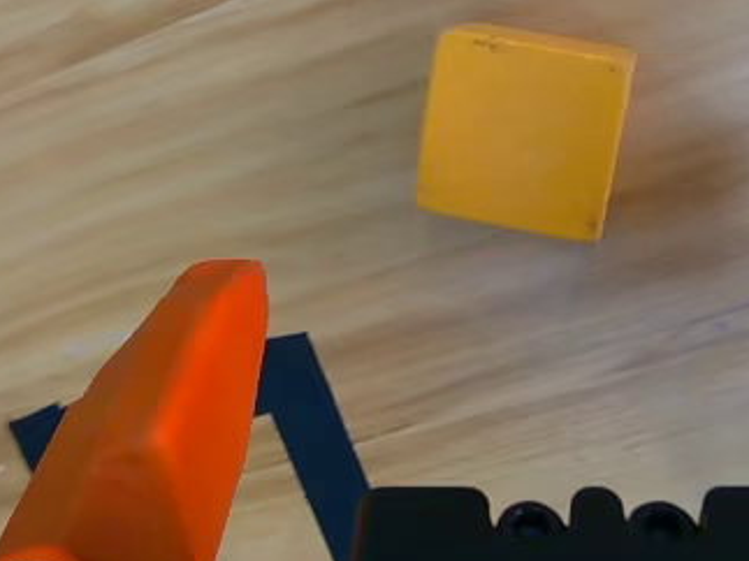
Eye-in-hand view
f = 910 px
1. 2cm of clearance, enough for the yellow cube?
Nope.
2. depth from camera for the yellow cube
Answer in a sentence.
It's about 18cm away.
